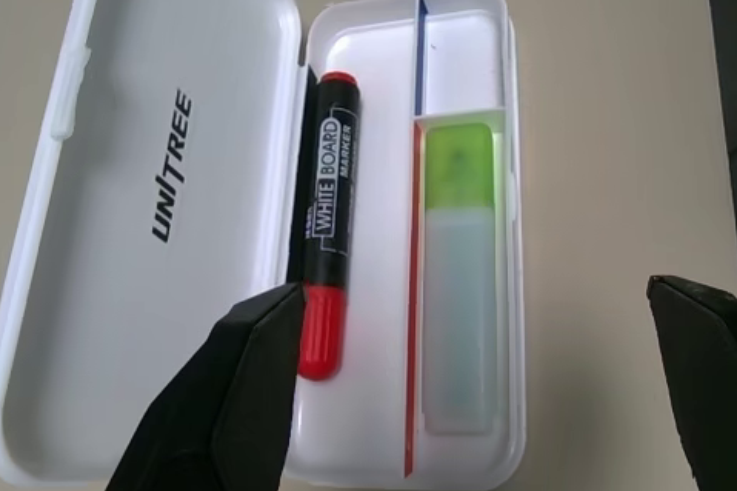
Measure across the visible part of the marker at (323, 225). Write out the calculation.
Physical span ≈ 1.6 cm
Endpoints: (306, 224), (349, 227)
Span in the image = √((349 − 306)² + (227 − 224)²) = 43 px
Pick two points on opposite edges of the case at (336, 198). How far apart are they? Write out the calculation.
Physical span ≈ 14.9 cm
Endpoints: (26, 195), (517, 200)
Span in the image = √((517 − 26)² + (200 − 195)²) = 491 px
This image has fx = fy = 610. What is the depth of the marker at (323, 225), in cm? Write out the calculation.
Distance = focal length × physical span / span in the image = 610 × 1.6 / 43 = 22.7 cm
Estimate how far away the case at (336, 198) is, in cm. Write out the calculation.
Distance = focal length × physical span / span in the image = 610 × 14.9 / 491 = 18.5 cm
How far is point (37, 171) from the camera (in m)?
0.156
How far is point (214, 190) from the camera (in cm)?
21.2
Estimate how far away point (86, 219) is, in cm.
16.8
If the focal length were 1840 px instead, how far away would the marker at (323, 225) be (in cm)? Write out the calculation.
Distance = focal length × physical span / span in the image = 1840 × 1.6 / 43 = 68.5 cm
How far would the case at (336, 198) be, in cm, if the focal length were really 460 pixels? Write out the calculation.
Distance = focal length × physical span / span in the image = 460 × 14.9 / 491 = 14.0 cm
